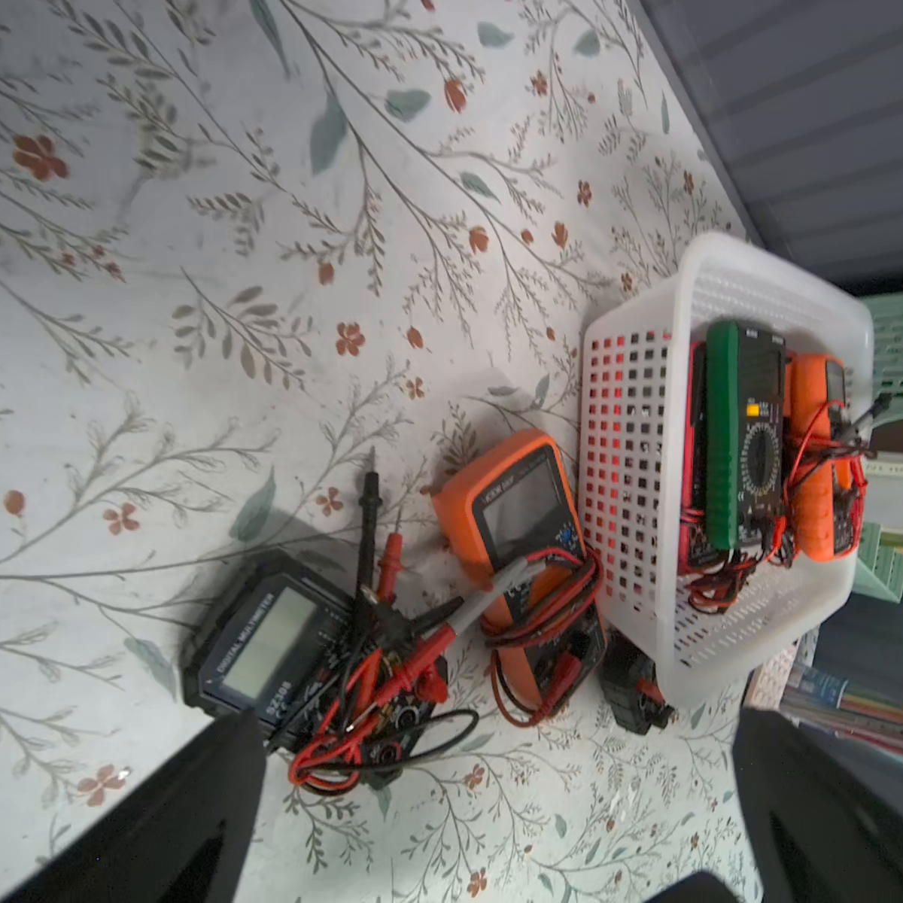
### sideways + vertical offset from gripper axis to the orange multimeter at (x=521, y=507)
1.7 cm to the right, 7.2 cm down

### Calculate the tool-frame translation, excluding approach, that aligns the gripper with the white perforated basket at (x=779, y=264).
19.1 cm to the right, 4.0 cm up

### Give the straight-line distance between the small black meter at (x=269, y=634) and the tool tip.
about 15.8 cm

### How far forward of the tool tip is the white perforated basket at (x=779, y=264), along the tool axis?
about 28.8 cm

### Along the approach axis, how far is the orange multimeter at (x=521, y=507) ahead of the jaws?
about 18.6 cm

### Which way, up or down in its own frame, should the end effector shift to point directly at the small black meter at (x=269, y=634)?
down

